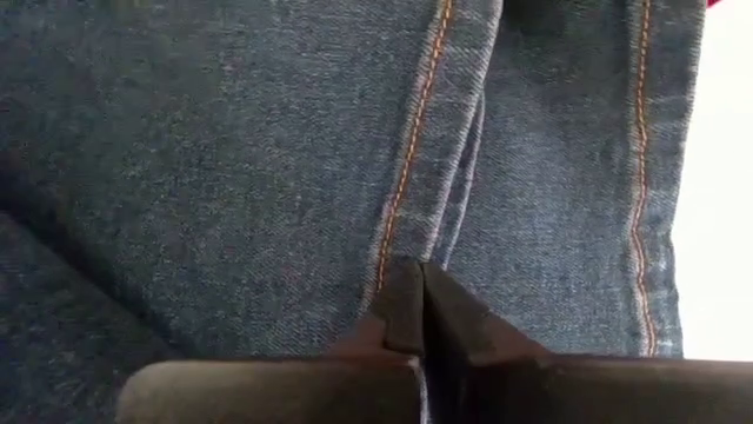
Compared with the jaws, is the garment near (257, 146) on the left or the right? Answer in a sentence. To bring the tool in line with the garment near (257, 146), nudge it left.
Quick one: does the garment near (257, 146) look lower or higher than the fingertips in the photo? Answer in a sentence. The garment near (257, 146) is higher in the photo.
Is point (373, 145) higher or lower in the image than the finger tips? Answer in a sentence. In the image, point (373, 145) appears higher than the finger tips.
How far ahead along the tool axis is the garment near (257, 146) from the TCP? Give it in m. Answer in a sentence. Measured along the approach axis, the fingertips are short of the garment near (257, 146) by 0.016 m.
